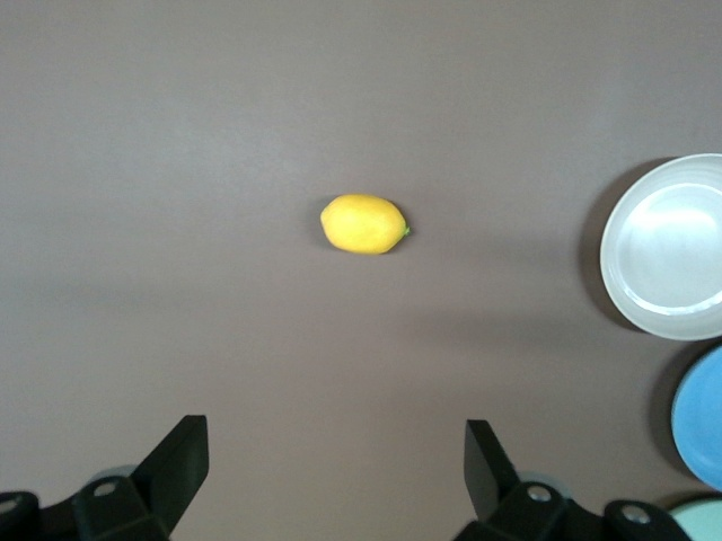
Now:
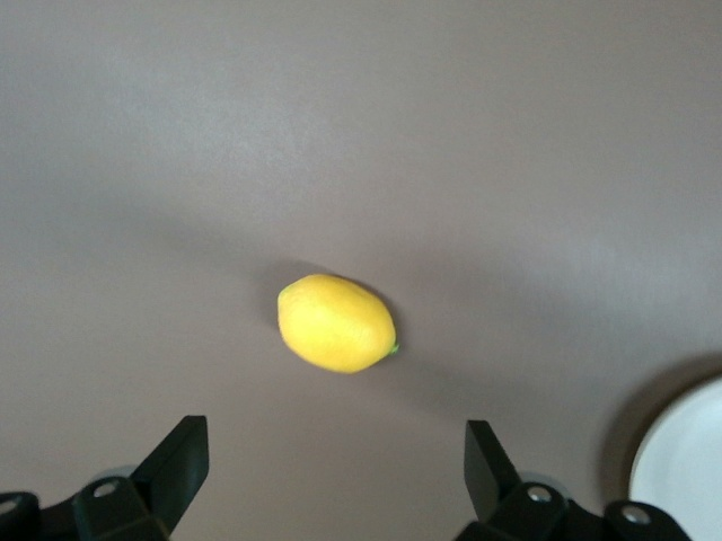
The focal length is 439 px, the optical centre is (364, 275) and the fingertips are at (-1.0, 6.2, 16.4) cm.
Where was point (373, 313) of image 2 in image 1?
[385, 207]
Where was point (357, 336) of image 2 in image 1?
[377, 221]
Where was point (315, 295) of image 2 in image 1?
[344, 204]
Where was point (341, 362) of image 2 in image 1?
[371, 243]
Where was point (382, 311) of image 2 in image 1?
[390, 205]
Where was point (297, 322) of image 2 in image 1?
[337, 225]
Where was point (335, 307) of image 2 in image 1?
[357, 206]
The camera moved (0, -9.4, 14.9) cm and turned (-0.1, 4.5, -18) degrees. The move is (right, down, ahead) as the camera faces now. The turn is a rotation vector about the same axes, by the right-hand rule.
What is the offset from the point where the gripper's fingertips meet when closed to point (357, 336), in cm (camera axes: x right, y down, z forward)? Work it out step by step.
In image 1: (377, 221)
Lens distortion: small
With the camera's turn undone = (377, 221) rotated by (0.1, -4.5, 18) degrees = (359, 222)
Parallax in y = 222 - 336 = -114 px
Pixels from centre = 222 - 275 = -53 px
Depth = (focal length · move down - pixels from centre · move ahead) / parallax = (439 · (-9.4) - (-53) · 14.9) / (-114) = (-4126.6 - (-789.7)) / (-114) = -3336.9 / (-114) = 29.3 cm
Right of the camera = (x - centre x) · depth / focal length = (357 - 364) · 29.3 / 439 = -0.5 cm
Down from the camera = (y - centre y) · depth / focal length = (336 - 275) · 29.3 / 439 = 4.1 cm
Offset = (right, down, depth) - fingertips = (-0.5, 4.1, 29.3) - (-1.0, 6.2, 16.4) = (0.5, -2.1, 12.9) cm
Between the fingers? no
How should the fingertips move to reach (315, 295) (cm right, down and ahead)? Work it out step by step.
In image 1: (344, 204)
Lens distortion: small
With the camera's turn undone = (344, 204) rotated by (0.1, -4.5, 18) degrees = (333, 195)
Parallax in y = 195 - 295 = -100 px
Pixels from centre = 195 - 275 = -80 px
Depth = (focal length · move down - pixels from centre · move ahead) / parallax = (439 · (-9.4) - (-80) · 14.9) / (-100) = (-4126.6 - (-1192)) / (-100) = -2934.6 / (-100) = 29.3 cm
Right of the camera = (x - centre x) · depth / focal length = (315 - 364) · 29.3 / 439 = -3.3 cm
Down from the camera = (y - centre y) · depth / focal length = (295 - 275) · 29.3 / 439 = 1.3 cm
Offset = (right, down, depth) - fingertips = (-3.3, 1.3, 29.3) - (-1.0, 6.2, 16.4) = (-2.3, -4.9, 12.9) cm
Between the fingers? no
